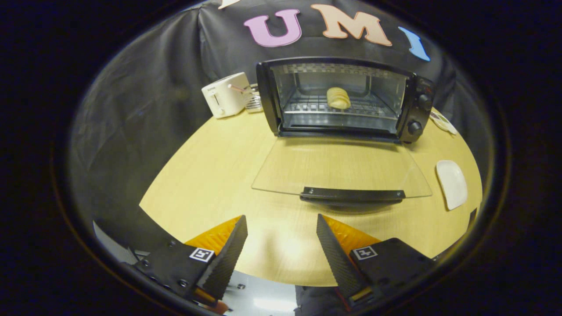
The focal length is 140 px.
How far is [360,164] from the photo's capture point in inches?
9.49

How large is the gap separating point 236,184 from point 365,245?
0.233 metres

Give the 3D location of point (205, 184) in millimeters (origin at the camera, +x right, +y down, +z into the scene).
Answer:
(-166, 49, 268)

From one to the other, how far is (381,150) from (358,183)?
0.117m

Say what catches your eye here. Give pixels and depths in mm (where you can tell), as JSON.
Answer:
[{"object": "toaster oven", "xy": [347, 98], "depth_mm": 236}, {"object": "door handle", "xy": [351, 194]}, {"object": "worktop", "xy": [210, 175], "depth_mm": 283}]

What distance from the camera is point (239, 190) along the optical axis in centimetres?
24.4

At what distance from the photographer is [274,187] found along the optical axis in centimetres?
23.9

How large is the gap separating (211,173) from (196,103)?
0.615 meters

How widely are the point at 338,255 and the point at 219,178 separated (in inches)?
10.38

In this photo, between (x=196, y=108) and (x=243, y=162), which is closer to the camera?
(x=243, y=162)

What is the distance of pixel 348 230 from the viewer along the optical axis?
10.2 centimetres

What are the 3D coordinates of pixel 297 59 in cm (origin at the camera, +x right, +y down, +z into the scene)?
(2.1, -19.1, 17.1)

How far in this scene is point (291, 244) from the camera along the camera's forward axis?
165mm

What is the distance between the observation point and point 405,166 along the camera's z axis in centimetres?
21.9

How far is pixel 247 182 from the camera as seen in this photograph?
0.831 feet

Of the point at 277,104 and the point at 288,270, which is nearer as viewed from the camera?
the point at 288,270

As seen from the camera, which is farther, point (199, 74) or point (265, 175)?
point (199, 74)

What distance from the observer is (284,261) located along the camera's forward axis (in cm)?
14.8
